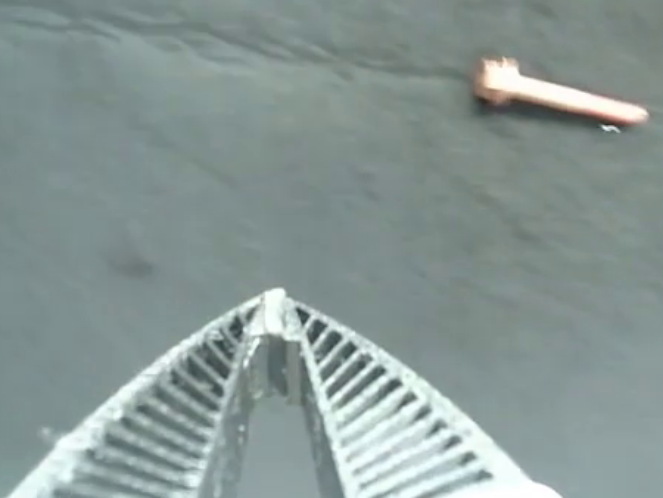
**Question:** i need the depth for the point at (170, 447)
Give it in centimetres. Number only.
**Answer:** 9.4

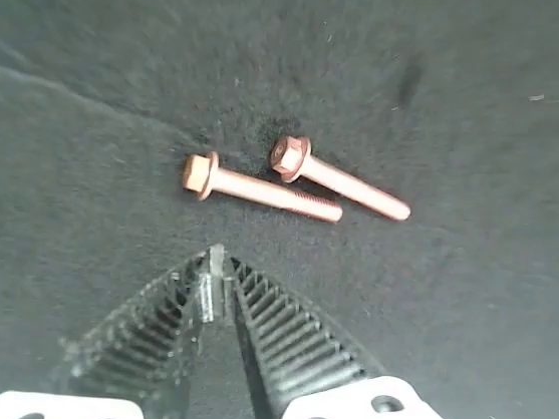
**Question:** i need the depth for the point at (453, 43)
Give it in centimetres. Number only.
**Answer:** 18.4

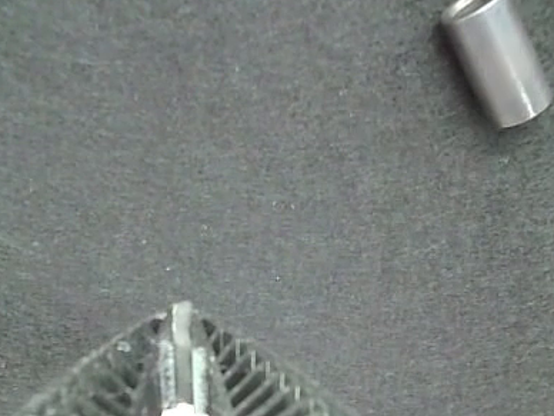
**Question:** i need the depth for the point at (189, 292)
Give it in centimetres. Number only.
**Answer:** 20.4

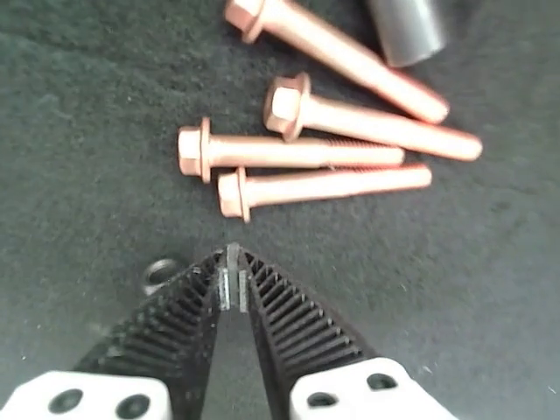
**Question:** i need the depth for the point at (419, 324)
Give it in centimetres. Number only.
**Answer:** 18.0

